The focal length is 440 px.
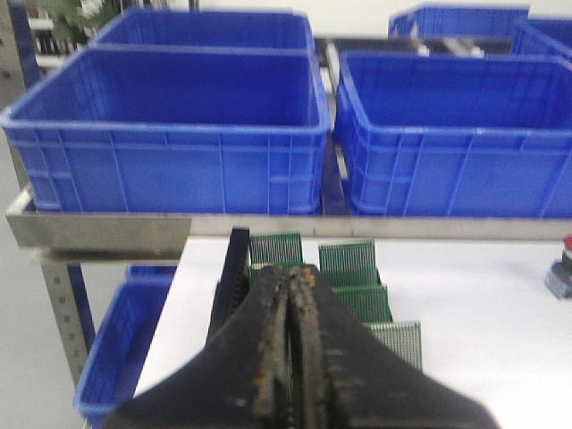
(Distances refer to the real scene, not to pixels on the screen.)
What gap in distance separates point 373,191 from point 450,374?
26.6 centimetres

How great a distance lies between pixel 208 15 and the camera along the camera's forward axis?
1.09 meters

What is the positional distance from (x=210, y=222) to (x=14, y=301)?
1373mm

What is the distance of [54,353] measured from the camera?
141.5cm

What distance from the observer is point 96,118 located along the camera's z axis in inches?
32.56

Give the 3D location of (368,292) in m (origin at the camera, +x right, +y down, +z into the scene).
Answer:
(0.075, 0.090, 0.404)

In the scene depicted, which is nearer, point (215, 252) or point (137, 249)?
point (215, 252)

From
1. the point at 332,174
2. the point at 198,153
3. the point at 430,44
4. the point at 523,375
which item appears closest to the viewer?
the point at 523,375

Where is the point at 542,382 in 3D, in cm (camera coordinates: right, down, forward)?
(25.4, 18.7, 43.7)

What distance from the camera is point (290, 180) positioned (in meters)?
0.61

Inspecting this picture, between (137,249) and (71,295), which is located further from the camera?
(71,295)

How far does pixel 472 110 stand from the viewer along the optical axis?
2.885 feet

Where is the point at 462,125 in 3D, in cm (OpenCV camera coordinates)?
(35.7, -14.0, 89.5)

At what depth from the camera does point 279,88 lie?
854mm

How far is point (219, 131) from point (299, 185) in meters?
0.14

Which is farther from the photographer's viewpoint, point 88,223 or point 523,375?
point 88,223

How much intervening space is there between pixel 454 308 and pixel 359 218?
181mm

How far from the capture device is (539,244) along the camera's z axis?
0.66m

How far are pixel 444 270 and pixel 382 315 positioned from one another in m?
0.23

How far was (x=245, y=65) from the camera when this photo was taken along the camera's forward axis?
832mm

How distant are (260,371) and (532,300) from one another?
576mm

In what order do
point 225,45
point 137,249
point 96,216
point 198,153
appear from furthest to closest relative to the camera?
point 225,45, point 137,249, point 96,216, point 198,153

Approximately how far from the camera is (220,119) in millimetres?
890
